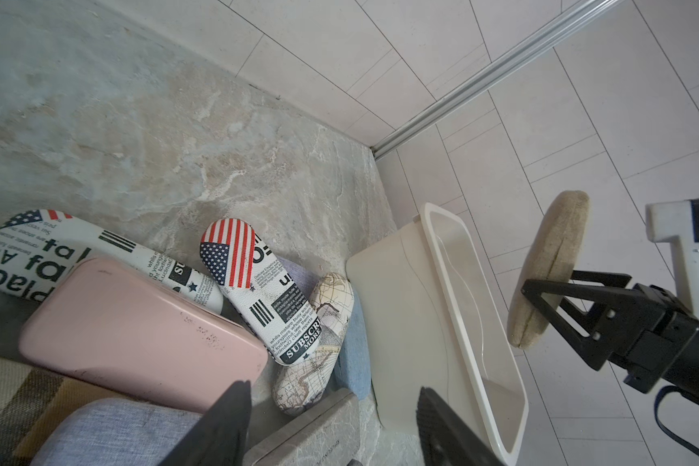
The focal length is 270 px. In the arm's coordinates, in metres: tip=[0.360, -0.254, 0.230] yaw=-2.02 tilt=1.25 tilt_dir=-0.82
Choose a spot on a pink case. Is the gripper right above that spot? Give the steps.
Pink case: pixel (114, 331)
Where the gripper would land: (168, 412)
Offset right in the picture ~ -0.045 m
Offset up in the picture ~ 0.043 m
Picture right, in the arm's axes = (cos(yaw), sin(yaw)) = (cos(-2.02), sin(-2.02)) = (-0.434, -0.901)
Picture up, in the arm's axes = (-sin(yaw), cos(yaw)) = (0.901, -0.434)
Move = offset right * picture right + offset up * picture up = -0.045 * (-0.434, -0.901) + 0.043 * (0.901, -0.434) = (0.058, 0.022) m
New position = tip + move = (0.360, -0.254) + (0.058, 0.022) = (0.418, -0.232) m
Distance to move = sqrt(0.058**2 + 0.022**2) = 0.062 m
Lined up (within 0.02 m)? 0.062 >= 0.02, so no
